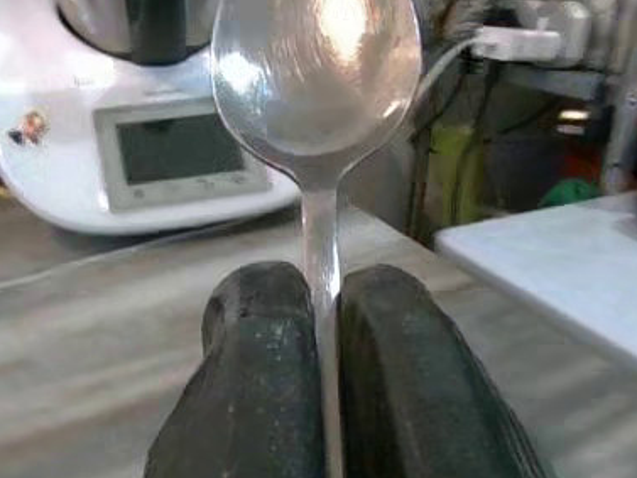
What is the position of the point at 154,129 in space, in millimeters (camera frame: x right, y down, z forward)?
(-123, -82, 506)

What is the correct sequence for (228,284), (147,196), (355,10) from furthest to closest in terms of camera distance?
(147,196), (355,10), (228,284)

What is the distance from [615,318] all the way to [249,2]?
1.112ft

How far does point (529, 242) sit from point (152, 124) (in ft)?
0.949

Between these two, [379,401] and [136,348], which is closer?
[379,401]

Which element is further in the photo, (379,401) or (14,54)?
(14,54)

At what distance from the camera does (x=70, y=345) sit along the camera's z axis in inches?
14.46

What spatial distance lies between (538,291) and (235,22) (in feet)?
1.144

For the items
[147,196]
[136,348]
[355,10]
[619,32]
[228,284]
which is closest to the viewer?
[228,284]

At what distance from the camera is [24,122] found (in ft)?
1.592

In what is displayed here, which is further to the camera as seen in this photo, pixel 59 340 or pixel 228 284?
pixel 59 340

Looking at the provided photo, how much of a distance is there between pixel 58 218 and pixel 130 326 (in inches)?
5.12

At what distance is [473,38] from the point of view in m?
0.669

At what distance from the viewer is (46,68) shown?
50.5 centimetres

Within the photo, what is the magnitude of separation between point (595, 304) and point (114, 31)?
390 millimetres

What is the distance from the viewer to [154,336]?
373 millimetres

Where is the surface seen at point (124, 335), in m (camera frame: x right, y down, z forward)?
(-0.109, 0.054, 0.376)

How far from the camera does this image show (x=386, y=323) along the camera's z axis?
0.259ft

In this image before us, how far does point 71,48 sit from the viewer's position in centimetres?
51.7

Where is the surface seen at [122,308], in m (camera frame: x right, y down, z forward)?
(-0.119, 0.042, 0.406)

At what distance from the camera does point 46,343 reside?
0.368m

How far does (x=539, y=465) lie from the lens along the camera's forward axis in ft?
0.208

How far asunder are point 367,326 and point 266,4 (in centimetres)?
6.9
